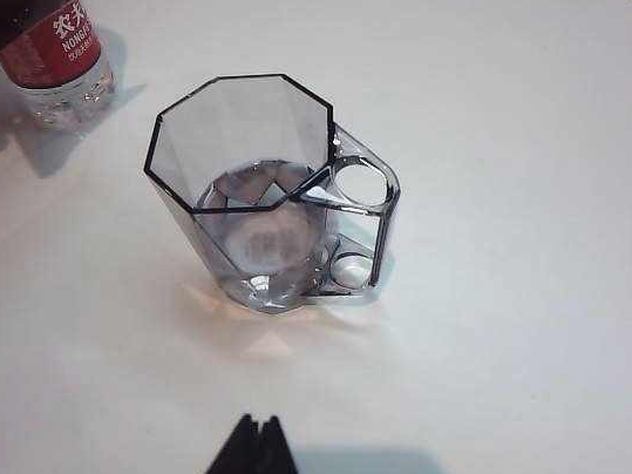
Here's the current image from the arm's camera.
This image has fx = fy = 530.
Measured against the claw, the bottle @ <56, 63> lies left.
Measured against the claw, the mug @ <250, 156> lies left.
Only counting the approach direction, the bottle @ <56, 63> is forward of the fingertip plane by 27.1 centimetres.
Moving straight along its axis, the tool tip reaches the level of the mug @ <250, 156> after 19.0 centimetres.
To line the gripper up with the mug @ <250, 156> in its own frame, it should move 2.7 centimetres left and 2.8 centimetres down.
